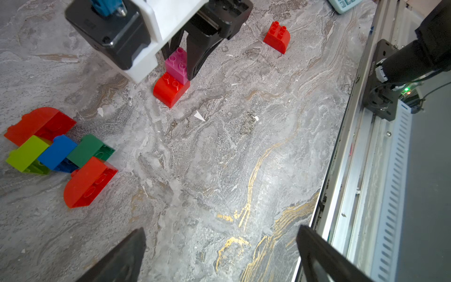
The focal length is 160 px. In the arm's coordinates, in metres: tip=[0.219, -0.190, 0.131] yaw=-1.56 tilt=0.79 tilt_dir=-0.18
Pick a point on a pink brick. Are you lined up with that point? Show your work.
Pink brick: pixel (176, 65)
Going straight down, the gripper lands at: (204, 213)
Gap right in the image ~ -0.044 m
Gap up in the image ~ 0.168 m
Image right, in the arm's axes = (cos(yaw), sin(yaw)) = (cos(-1.56), sin(-1.56)) = (0.011, -1.000)
Image up, in the arm's axes = (-sin(yaw), cos(yaw)) = (1.000, 0.011)
Move = gap right * image right + gap up * image up = -0.044 * (0.011, -1.000) + 0.168 * (1.000, 0.011) = (0.168, 0.046) m
New position = tip + move = (0.219, -0.190) + (0.168, 0.046) = (0.387, -0.144) m
Distance to move = sqrt(0.168**2 + 0.046**2) = 0.174 m
Lined up (within 0.02 m)? 0.174 >= 0.02, so no
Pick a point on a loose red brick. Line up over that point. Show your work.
Loose red brick: pixel (276, 37)
Going straight down, the gripper lands at: (204, 213)
Gap right in the image ~ 0.122 m
Gap up in the image ~ 0.279 m
Image right, in the arm's axes = (cos(yaw), sin(yaw)) = (cos(-1.56), sin(-1.56)) = (0.011, -1.000)
Image up, in the arm's axes = (-sin(yaw), cos(yaw)) = (1.000, 0.011)
Move = gap right * image right + gap up * image up = 0.122 * (0.011, -1.000) + 0.279 * (1.000, 0.011) = (0.280, -0.119) m
New position = tip + move = (0.219, -0.190) + (0.280, -0.119) = (0.499, -0.309) m
Distance to move = sqrt(0.280**2 + (-0.119)**2) = 0.304 m
Lined up before the move (within 0.02 m)? 0.304 >= 0.02, so no
